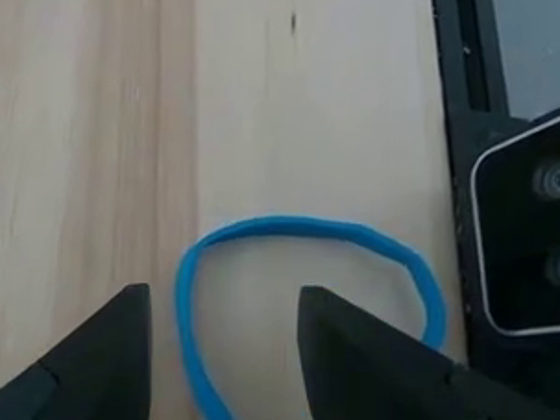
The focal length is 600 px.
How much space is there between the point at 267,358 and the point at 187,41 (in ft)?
0.256

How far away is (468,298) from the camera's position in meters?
0.148

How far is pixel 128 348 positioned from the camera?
3.08 inches

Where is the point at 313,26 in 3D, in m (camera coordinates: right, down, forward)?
(0.008, -0.048, 0.162)

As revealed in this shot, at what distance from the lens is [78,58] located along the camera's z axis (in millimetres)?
135

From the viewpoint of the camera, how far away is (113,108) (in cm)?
13.4

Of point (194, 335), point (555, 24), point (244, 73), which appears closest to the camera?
point (194, 335)

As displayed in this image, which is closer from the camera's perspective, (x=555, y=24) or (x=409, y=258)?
(x=409, y=258)

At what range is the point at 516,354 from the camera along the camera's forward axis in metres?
0.139

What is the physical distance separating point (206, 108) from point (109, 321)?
2.76 inches

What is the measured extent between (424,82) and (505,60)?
0.099 feet

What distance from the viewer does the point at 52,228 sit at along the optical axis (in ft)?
0.398

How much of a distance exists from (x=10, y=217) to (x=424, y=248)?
0.318 ft

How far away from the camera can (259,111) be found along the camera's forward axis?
0.148m

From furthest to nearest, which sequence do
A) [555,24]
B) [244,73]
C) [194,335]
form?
[555,24] → [244,73] → [194,335]

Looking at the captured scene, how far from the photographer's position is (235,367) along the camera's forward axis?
127mm

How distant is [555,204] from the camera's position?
13.0cm

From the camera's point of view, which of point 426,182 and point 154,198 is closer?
point 154,198

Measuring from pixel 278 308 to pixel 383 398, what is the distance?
0.060 meters

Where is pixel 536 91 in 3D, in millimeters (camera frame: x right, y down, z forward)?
(71, -34, 185)

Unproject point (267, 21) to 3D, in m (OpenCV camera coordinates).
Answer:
(-0.004, -0.049, 0.157)

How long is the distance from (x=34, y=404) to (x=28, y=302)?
2.36 inches

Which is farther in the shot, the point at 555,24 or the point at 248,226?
the point at 555,24
